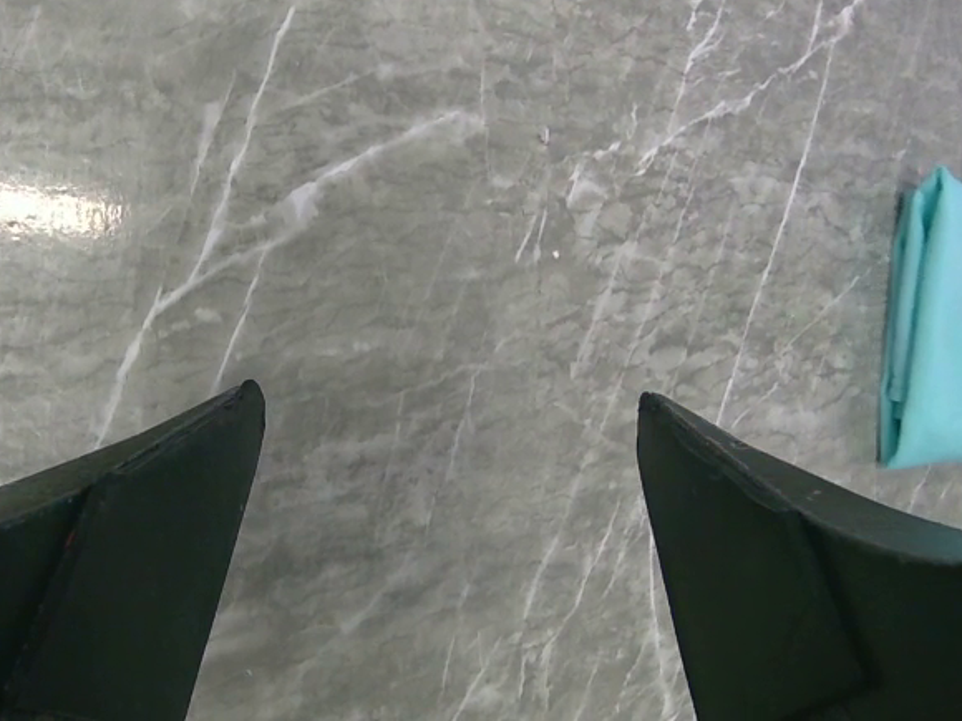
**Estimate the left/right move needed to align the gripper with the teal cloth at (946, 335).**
Right 12.9 inches.

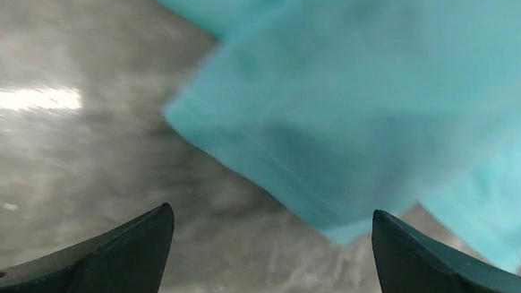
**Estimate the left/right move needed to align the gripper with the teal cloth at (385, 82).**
Right 2.0 inches.

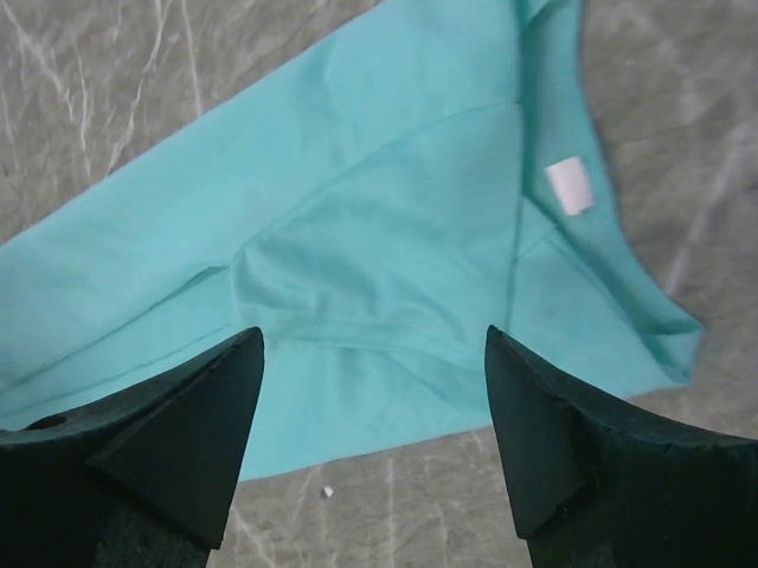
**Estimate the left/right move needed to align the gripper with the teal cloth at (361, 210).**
Left 0.4 inches.

